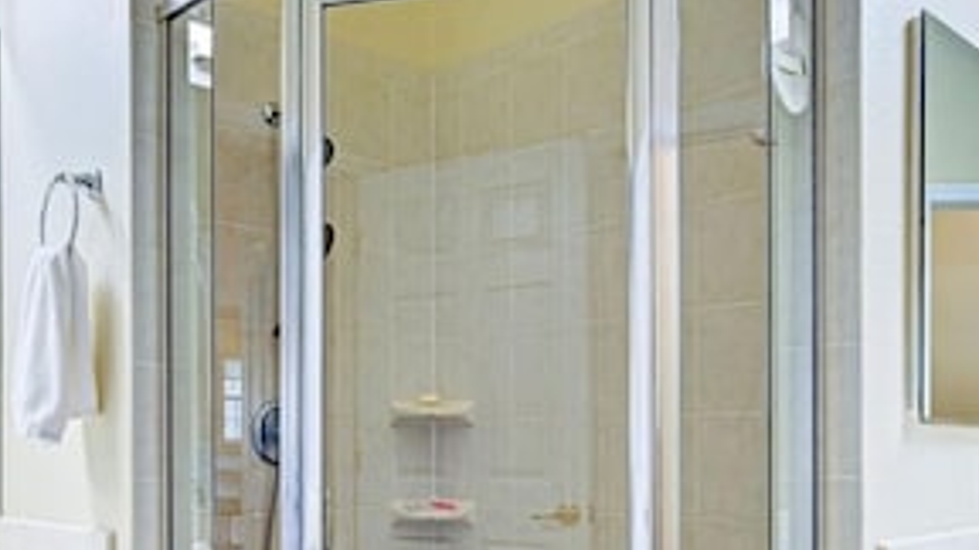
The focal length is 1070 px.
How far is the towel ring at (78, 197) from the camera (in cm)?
210.0
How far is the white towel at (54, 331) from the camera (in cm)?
195.5
